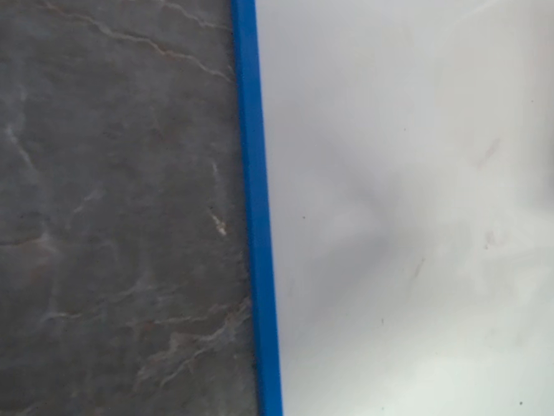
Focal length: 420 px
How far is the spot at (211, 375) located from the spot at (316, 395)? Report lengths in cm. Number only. 3
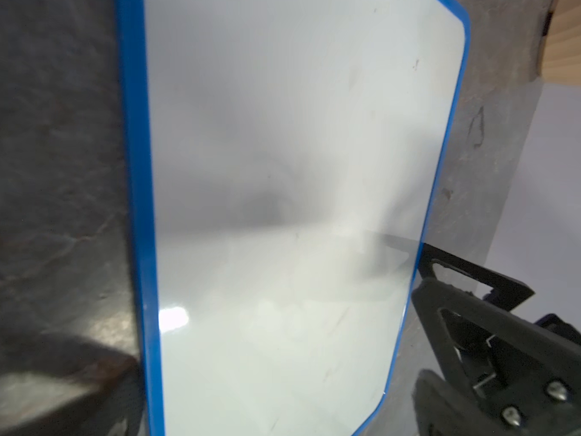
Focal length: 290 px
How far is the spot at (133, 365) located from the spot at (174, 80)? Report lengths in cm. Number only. 8
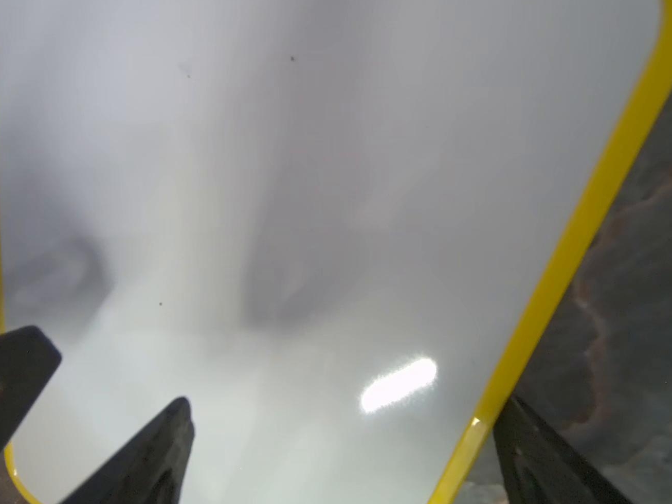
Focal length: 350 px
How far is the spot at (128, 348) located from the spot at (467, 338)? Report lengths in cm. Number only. 13
